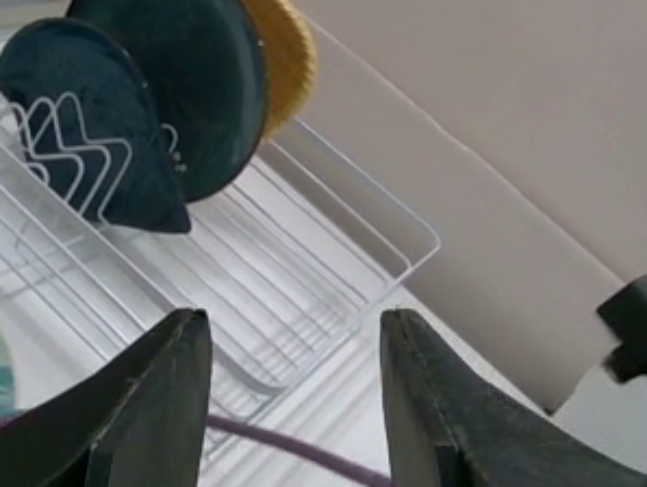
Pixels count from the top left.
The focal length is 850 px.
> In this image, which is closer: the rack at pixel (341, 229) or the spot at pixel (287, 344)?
The spot at pixel (287, 344).
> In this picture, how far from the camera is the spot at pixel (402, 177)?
91.6 centimeters.
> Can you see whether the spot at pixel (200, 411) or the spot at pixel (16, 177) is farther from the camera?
The spot at pixel (16, 177).
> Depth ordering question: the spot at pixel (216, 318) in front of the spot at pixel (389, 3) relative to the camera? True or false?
True.
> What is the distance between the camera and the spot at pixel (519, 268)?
87.9 centimeters.
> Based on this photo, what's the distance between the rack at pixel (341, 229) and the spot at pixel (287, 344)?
22.6 centimeters.
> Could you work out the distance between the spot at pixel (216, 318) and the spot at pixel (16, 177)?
20.7 centimeters.
